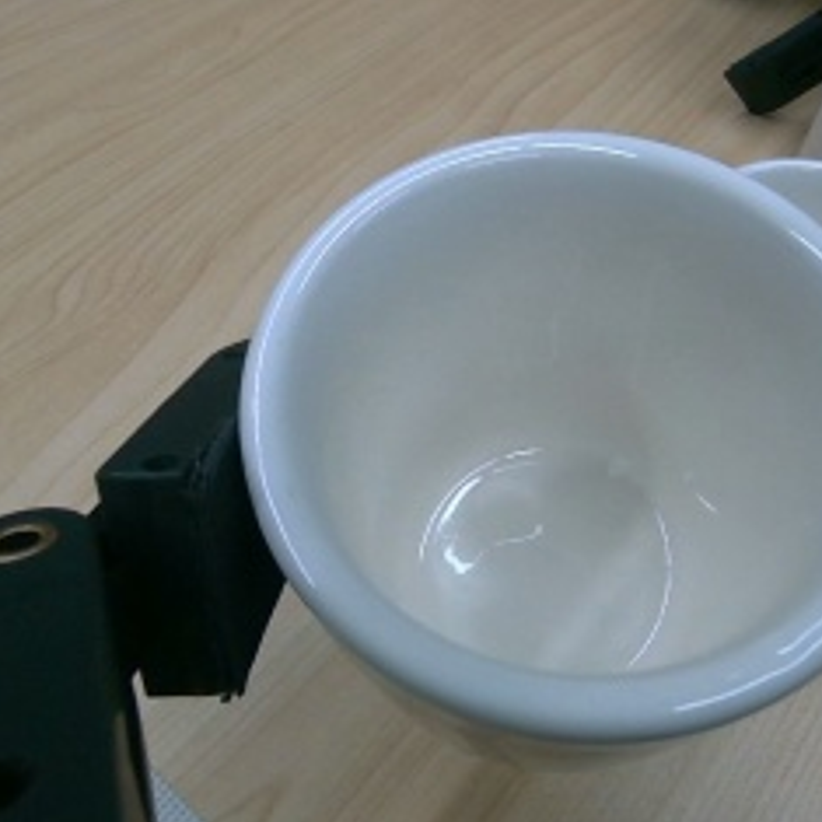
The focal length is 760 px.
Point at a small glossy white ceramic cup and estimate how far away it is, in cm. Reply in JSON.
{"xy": [589, 431], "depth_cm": 12.1}
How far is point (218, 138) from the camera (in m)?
0.28
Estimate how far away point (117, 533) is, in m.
0.07
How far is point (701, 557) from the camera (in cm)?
10.7
